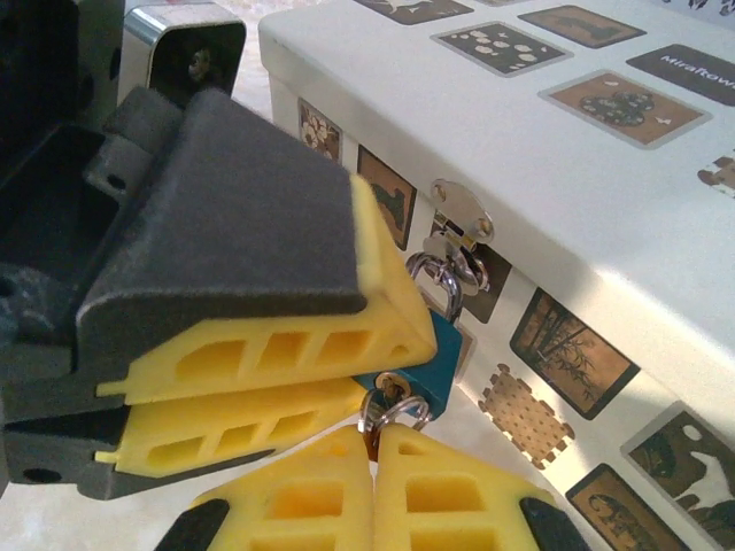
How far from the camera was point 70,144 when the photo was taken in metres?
0.072

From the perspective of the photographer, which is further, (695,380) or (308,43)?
(308,43)

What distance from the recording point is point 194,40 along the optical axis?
0.425 ft

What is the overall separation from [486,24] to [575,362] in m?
0.138

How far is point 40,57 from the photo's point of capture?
6.4cm

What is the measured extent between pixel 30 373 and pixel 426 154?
3.87 inches

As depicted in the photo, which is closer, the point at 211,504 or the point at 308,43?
the point at 211,504

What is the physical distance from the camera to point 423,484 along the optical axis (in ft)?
0.235

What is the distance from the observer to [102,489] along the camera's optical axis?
0.270 ft

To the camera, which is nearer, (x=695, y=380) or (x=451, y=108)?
(x=695, y=380)

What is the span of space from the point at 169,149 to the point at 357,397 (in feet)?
0.206

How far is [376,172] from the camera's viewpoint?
0.148 m

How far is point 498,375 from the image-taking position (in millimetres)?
142

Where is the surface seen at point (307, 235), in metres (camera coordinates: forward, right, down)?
(0.071, -0.009, -0.007)

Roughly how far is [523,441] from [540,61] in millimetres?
130

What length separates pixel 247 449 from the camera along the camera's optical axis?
9.3 centimetres

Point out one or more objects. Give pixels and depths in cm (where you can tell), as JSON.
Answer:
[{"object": "key ring", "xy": [396, 408]}, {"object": "padlock", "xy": [442, 344], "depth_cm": 10.6}]

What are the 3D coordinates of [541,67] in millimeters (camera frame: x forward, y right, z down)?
(153, 59, -73)
